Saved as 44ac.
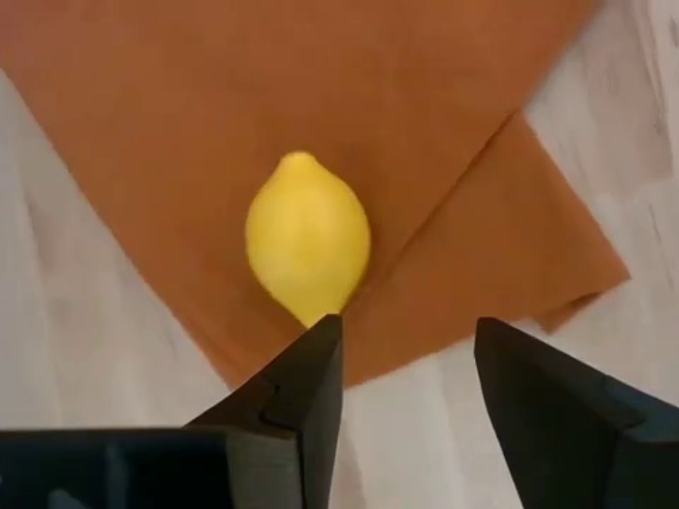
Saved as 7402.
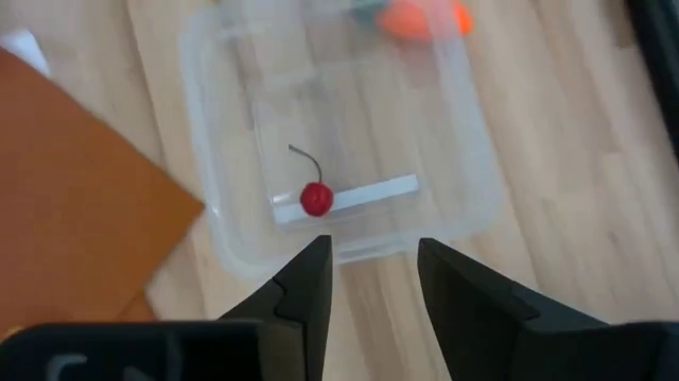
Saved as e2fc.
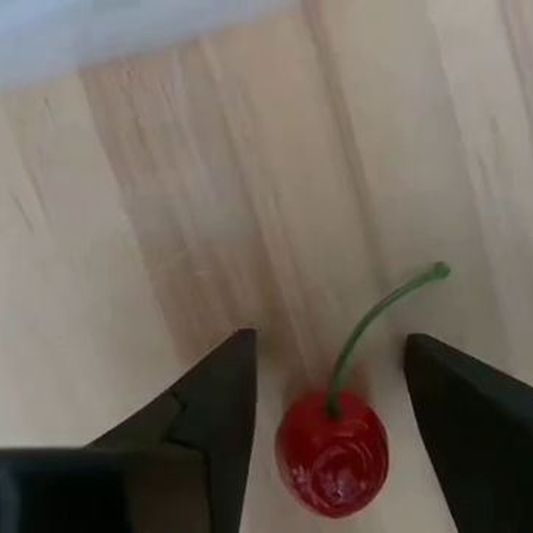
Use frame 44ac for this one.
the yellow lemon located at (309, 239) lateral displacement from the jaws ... left 28 millimetres
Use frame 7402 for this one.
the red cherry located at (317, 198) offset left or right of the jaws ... left 27 millimetres
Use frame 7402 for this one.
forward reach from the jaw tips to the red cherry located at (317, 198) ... 138 millimetres
